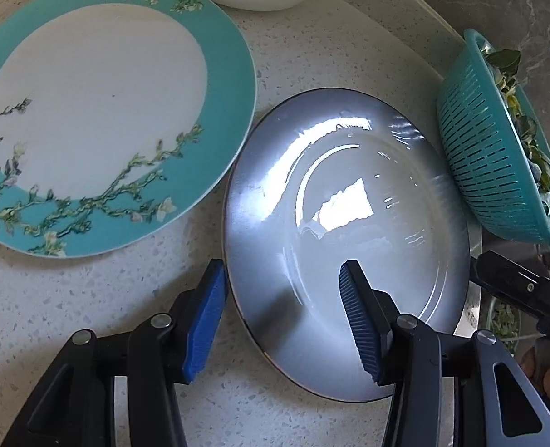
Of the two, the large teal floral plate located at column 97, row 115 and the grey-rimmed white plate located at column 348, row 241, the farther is the grey-rimmed white plate.
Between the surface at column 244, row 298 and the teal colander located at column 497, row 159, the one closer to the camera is the surface at column 244, row 298.
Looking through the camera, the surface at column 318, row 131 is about 15.1 cm away.
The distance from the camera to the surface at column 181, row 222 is 11.7 cm.
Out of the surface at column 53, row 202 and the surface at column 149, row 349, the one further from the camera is the surface at column 53, row 202.
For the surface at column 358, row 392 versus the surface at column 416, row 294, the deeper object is the surface at column 416, row 294.
